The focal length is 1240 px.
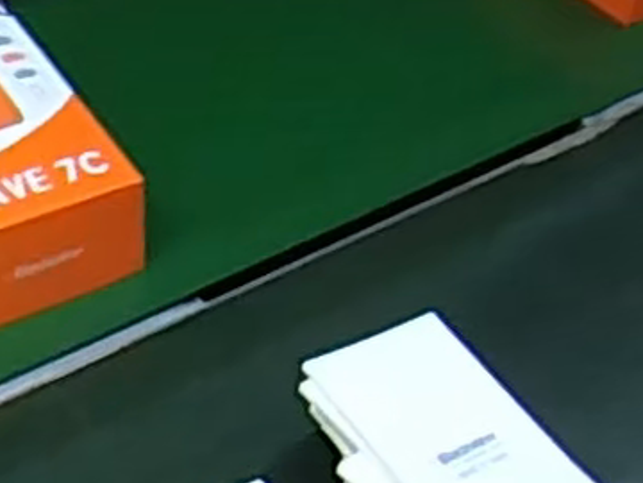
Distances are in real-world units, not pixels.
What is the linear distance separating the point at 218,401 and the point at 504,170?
0.213m

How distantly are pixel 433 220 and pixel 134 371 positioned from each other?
0.555 ft

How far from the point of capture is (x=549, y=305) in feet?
1.910

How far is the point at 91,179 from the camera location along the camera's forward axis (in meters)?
0.536

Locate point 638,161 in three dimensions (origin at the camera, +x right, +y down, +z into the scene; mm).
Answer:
(166, -42, 647)

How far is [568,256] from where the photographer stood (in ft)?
1.971

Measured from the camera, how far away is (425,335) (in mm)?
477

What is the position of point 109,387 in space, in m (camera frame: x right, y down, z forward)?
(-0.087, 0.060, 0.515)

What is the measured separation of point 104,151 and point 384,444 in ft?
0.639

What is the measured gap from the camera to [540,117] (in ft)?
2.433

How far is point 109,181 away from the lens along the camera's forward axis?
21.15 inches

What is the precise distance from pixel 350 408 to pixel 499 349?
0.139 meters

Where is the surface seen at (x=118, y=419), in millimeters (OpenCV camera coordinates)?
(-82, 72, 506)

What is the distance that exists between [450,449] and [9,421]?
18.1 centimetres

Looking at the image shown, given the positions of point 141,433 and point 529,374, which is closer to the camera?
point 141,433

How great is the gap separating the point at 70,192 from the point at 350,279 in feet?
0.445

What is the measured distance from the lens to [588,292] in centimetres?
58.9

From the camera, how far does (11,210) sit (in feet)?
1.697

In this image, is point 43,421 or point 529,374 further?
point 529,374

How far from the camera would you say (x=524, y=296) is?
58.3 centimetres
